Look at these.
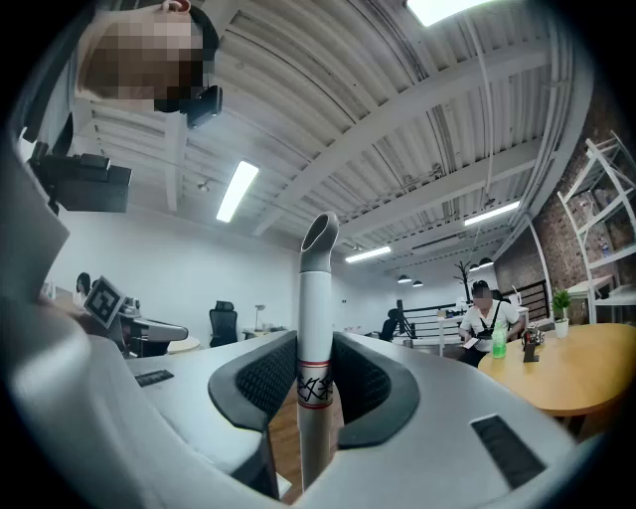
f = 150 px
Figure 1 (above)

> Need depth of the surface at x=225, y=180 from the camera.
3.02 m.
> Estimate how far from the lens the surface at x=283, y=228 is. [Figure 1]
5.31 m.
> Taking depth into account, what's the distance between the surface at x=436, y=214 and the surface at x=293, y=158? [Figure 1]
4.99 m.
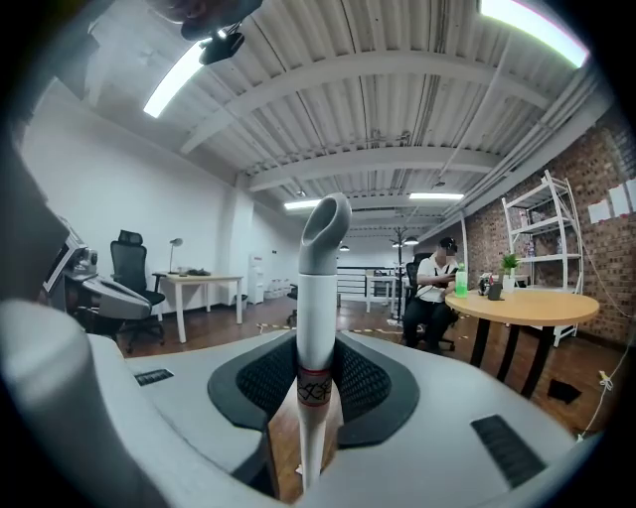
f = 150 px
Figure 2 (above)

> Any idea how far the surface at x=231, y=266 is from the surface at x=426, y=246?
9.76 m.
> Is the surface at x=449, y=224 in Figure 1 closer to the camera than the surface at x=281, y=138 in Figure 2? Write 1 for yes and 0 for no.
0
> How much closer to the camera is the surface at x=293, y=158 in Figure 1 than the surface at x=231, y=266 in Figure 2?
1.50 m.
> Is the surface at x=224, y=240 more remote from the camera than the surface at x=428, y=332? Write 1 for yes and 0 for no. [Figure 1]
0
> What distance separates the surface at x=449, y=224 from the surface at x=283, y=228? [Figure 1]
6.41 m.
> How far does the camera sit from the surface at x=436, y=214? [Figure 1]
4.38 m.
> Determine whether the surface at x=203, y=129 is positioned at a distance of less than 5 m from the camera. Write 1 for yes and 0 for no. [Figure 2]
1
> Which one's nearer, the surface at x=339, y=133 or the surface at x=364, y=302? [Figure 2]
The surface at x=339, y=133.
